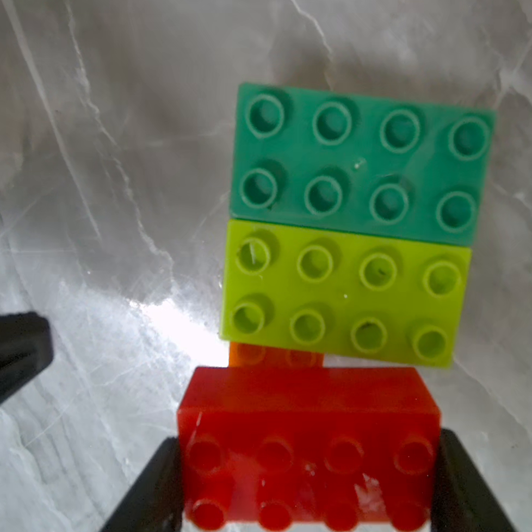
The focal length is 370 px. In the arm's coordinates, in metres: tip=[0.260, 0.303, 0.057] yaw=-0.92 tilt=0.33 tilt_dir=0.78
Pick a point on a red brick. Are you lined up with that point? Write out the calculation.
Red brick: at (305, 407)
Going straight down, the gripper lands at: (283, 460)
Gap right in the picture: about 0.006 m
Gap up in the picture: about 0.017 m
Picture right, in the arm's axes = (cos(yaw), sin(yaw)) = (cos(-0.92), sin(-0.92)) = (0.606, -0.796)
Picture up, in the arm's axes = (-sin(yaw), cos(yaw)) = (0.796, 0.606)
Move = gap right * picture right + gap up * picture up = 0.006 * (0.606, -0.796) + 0.017 * (0.796, 0.606) = (0.017, 0.006) m
Goal = tip + move = (0.260, 0.303) + (0.017, 0.006) = (0.277, 0.309) m
Distance to move = sqrt(0.017^2 + 0.006^2) = 0.018 m
Lined up (within 0.02 m)? 0.018 < 0.02, so yes
